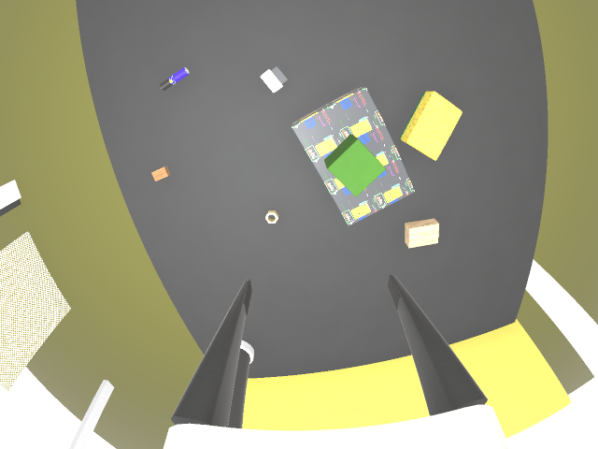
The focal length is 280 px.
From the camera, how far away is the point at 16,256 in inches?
49.07

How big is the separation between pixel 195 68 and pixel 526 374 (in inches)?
36.77

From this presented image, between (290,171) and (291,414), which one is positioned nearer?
(290,171)

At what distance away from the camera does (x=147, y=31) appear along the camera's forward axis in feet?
1.13

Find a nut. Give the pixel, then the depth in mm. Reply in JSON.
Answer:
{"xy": [272, 220], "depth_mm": 482}

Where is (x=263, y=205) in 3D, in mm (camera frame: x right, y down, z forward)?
(-61, -32, 476)

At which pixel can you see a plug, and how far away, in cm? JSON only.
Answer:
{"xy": [274, 79], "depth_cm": 38.0}

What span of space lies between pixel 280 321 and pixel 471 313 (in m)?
0.46

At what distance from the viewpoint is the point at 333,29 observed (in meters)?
0.35

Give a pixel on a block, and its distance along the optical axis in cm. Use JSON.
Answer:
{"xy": [353, 165], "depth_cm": 31.8}

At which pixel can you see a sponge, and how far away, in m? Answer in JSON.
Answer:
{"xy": [431, 124], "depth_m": 0.375}

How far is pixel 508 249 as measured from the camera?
1.669 ft

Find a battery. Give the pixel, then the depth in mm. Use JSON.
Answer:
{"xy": [174, 79], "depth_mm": 372}

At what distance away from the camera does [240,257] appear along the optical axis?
521 millimetres

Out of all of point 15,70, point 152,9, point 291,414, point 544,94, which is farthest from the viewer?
point 15,70

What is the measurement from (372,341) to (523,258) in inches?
16.41

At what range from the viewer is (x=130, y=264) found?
1.47 m

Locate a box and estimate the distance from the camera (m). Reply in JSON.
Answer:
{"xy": [372, 134], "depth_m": 0.349}

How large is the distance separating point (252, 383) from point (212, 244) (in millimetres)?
419

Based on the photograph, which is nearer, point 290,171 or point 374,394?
point 290,171

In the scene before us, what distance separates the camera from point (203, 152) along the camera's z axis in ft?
1.44

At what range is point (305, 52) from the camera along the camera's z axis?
371 millimetres

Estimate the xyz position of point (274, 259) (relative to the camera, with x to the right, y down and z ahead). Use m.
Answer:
(-0.046, 0.065, 0.521)
